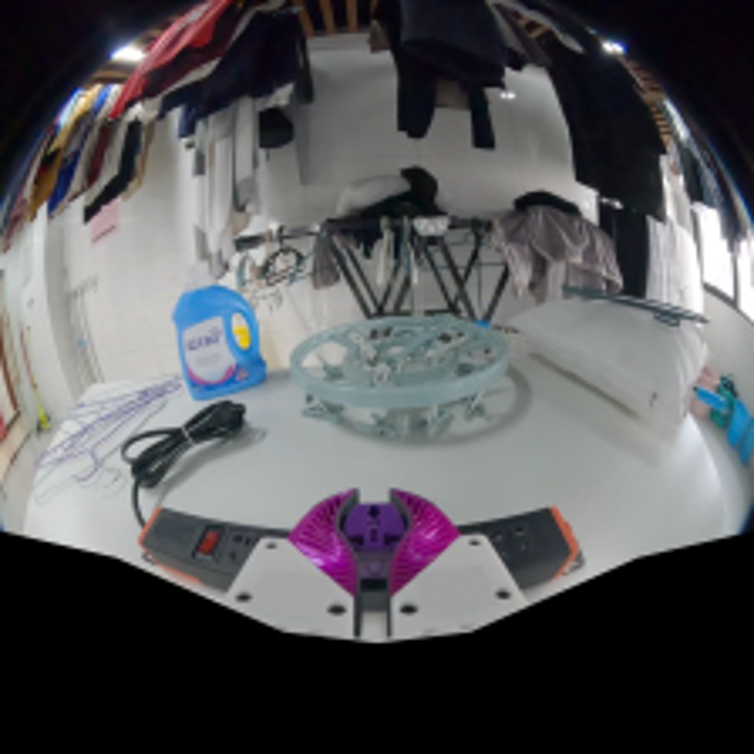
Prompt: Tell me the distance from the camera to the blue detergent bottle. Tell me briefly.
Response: Looks like 42.5 cm.

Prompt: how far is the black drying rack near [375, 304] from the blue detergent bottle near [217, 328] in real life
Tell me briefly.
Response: Approximately 113.5 cm.

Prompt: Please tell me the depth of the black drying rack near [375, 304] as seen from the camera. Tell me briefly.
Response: 149.4 cm.

